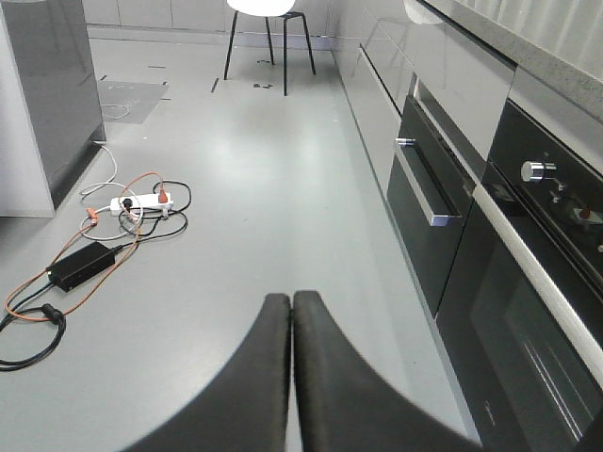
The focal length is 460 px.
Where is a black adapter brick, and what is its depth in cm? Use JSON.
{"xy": [83, 265], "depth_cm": 139.7}
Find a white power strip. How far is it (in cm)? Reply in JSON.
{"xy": [137, 201], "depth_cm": 172.4}
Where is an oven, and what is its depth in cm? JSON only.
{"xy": [528, 312], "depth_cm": 77.8}
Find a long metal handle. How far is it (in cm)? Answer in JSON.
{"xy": [417, 185], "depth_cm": 123.9}
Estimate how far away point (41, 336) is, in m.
1.228
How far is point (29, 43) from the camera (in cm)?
146.6
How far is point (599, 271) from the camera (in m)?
0.607
